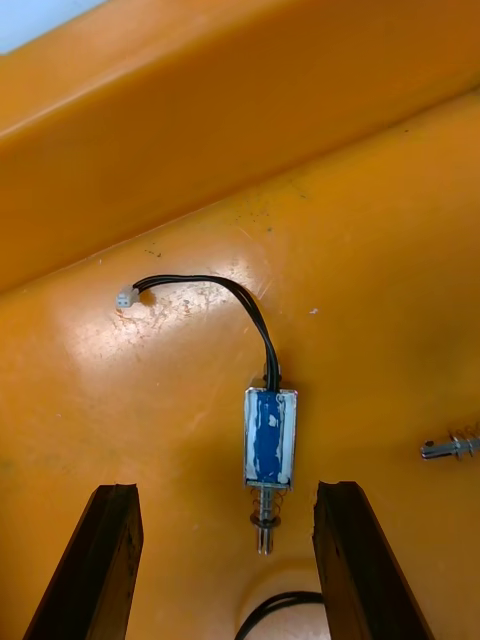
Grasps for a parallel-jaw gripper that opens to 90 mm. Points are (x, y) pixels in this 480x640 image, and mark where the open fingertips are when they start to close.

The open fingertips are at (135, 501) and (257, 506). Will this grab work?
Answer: No

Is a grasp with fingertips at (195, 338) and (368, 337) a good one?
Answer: No

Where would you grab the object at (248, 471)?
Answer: [[213, 436], [334, 442]]

